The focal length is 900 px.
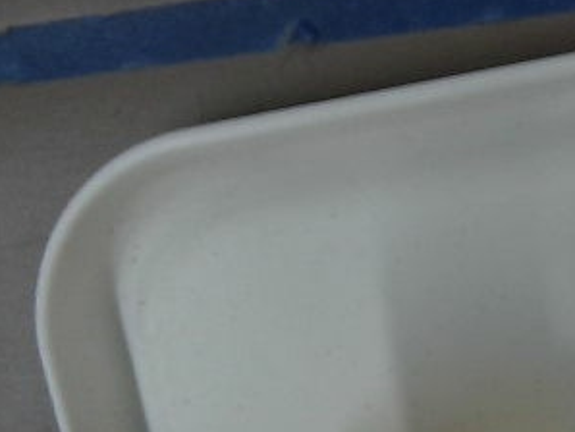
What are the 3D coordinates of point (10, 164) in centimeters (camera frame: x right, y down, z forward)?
(-5.0, -0.9, 17.3)

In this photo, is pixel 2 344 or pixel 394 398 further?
pixel 2 344

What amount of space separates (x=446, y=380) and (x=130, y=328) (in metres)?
0.059

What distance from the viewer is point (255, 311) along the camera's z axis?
6.40 inches

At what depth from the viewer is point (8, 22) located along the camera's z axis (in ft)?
0.554

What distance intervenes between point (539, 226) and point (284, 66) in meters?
0.051

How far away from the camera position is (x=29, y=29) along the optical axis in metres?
0.168

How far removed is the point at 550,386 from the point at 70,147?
9.6cm

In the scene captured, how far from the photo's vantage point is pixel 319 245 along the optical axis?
0.158 metres

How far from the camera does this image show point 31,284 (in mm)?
175

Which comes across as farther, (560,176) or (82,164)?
(82,164)

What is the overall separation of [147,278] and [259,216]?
0.079 feet

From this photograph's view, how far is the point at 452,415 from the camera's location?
0.156 meters

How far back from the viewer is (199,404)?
16.8 cm

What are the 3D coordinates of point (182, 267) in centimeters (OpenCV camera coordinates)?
(-1.9, 0.9, 16.5)

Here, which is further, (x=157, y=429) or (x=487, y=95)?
(x=157, y=429)

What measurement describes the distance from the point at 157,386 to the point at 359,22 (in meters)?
0.076

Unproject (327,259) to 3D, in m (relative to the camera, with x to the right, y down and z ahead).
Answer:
(0.007, 0.008, 0.158)

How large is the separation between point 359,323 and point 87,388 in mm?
50

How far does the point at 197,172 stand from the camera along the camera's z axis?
15.8 centimetres

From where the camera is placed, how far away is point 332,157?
15.4 cm
